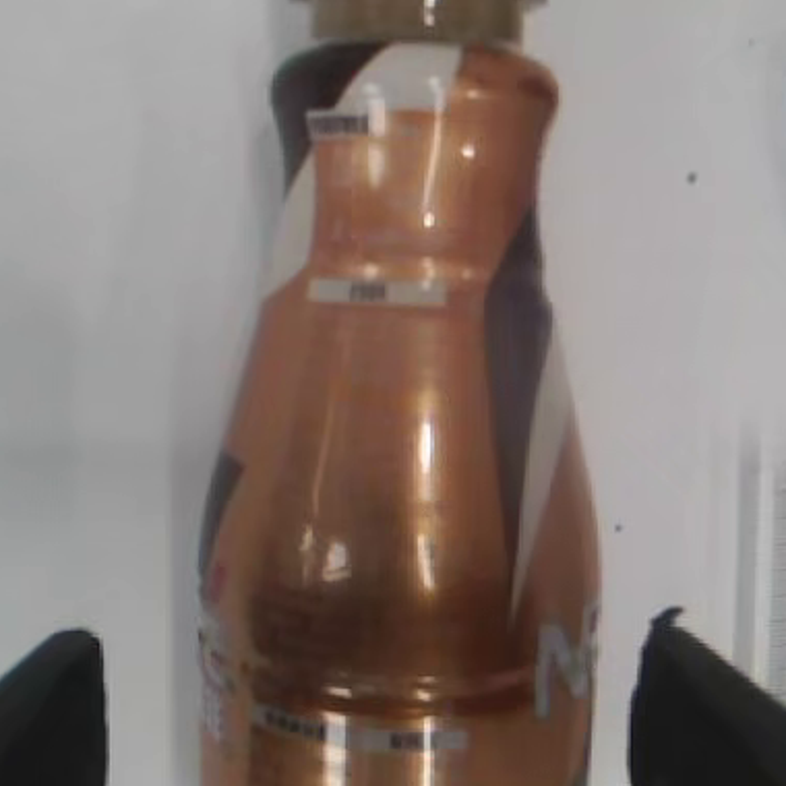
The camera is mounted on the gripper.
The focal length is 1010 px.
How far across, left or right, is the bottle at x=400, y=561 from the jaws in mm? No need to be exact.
3 to the right

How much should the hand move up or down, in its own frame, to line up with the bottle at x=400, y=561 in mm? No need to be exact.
17 up

